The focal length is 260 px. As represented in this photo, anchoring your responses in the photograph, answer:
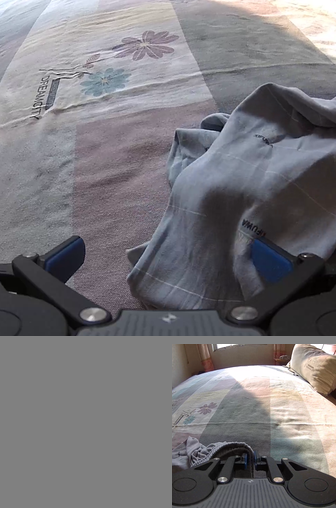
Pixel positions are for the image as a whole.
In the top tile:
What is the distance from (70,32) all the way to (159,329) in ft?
1.827

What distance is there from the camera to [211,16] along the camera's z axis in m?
0.445

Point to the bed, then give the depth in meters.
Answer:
[33, 152], 0.283 meters

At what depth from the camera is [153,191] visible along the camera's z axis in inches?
9.56

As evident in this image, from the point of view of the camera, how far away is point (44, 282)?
0.238 feet

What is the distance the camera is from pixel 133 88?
1.088 ft

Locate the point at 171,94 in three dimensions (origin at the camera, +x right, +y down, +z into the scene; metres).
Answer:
(0.004, -0.094, 0.320)

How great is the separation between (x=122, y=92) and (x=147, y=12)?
10.71 inches

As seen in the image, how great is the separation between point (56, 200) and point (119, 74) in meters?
0.205

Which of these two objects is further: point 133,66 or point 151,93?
point 133,66

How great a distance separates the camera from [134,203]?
238mm

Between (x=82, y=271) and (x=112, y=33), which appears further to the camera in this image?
(x=112, y=33)

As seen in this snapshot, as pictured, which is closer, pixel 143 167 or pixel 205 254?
pixel 205 254

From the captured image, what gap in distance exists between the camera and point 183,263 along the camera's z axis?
15.5cm

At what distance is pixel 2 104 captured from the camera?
13.55 inches

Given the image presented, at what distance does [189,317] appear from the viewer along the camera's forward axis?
5.9cm

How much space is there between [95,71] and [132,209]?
24.1cm

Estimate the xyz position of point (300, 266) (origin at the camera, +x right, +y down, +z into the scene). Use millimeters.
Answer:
(49, 36, 81)
